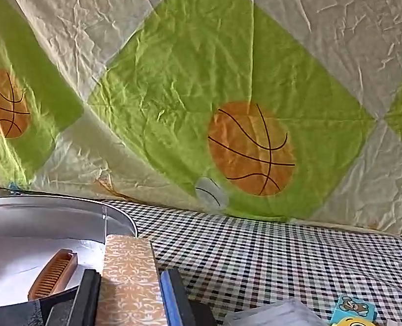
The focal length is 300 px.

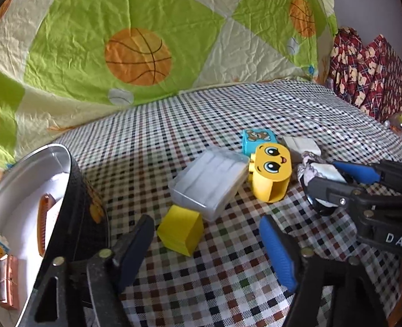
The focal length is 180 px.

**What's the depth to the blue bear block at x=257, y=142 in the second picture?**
It's roughly 19.2 cm from the lens.

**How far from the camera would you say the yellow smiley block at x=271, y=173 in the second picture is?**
It's 15.0 cm away.

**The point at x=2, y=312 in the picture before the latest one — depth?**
About 10.6 cm.

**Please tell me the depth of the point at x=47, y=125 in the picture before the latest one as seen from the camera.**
56.1 cm from the camera.

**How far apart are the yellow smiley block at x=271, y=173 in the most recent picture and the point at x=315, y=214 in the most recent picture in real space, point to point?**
About 6.4 cm.

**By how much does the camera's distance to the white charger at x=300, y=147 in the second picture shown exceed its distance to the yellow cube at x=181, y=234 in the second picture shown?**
Just about 7.7 cm.

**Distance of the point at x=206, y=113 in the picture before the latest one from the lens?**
Estimated at 51.5 cm.

